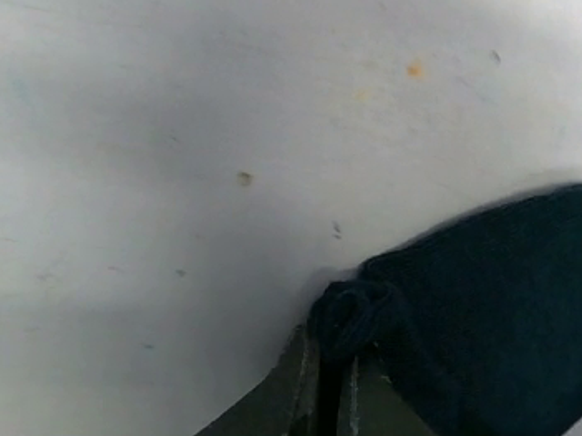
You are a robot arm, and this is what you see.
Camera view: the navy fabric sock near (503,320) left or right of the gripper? right
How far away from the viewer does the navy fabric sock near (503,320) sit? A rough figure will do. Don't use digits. seventeen centimetres
